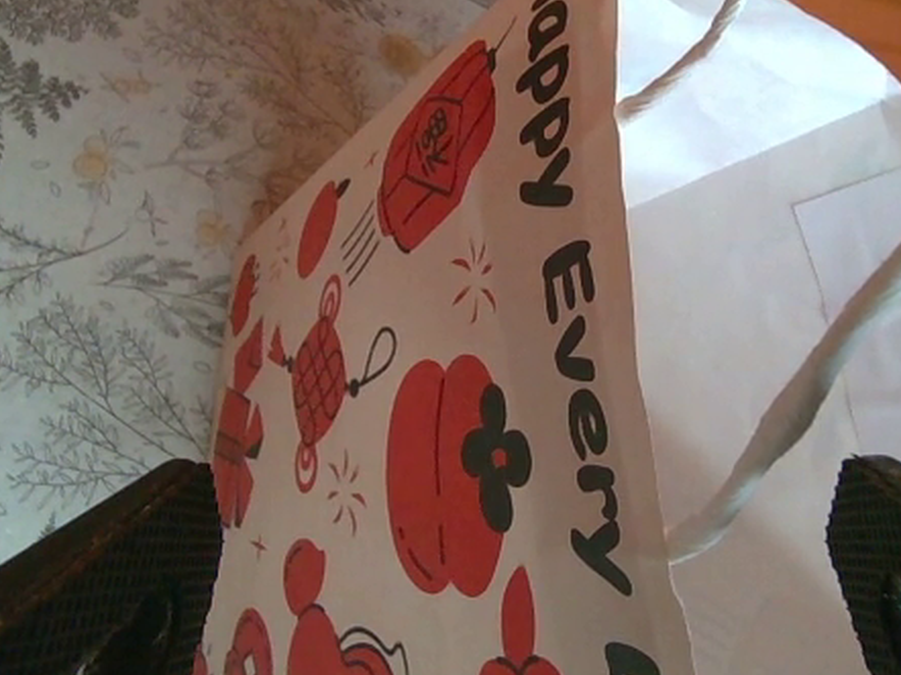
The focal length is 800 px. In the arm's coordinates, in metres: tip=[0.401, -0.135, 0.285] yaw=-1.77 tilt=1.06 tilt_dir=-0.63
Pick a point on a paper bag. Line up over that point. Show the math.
Paper bag: at (437, 470)
Going straight down, the gripper lands at: (92, 568)
Gap right in the image ~ 0.037 m
Gap up in the image ~ 0.017 m
Image right, in the arm's axes = (cos(yaw), sin(yaw)) = (cos(-1.77), sin(-1.77)) = (-0.198, -0.980)
Image up, in the arm's axes = (-sin(yaw), cos(yaw)) = (0.980, -0.198)
Move = gap right * image right + gap up * image up = 0.037 * (-0.198, -0.980) + 0.017 * (0.980, -0.198) = (0.009, -0.040) m
Goal = tip + move = (0.401, -0.135) + (0.009, -0.040) = (0.410, -0.175) m
Distance to move = sqrt(0.009**2 + (-0.040)**2) = 0.041 m
Lined up before the move (within 0.02 m)? 0.041 >= 0.02, so no
